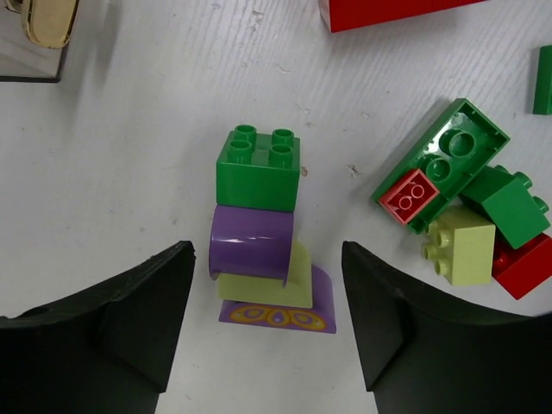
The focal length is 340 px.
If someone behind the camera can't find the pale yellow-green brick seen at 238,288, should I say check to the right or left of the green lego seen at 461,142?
left

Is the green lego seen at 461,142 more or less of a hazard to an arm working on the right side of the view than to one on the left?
more

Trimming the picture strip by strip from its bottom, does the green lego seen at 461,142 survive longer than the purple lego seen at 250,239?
yes

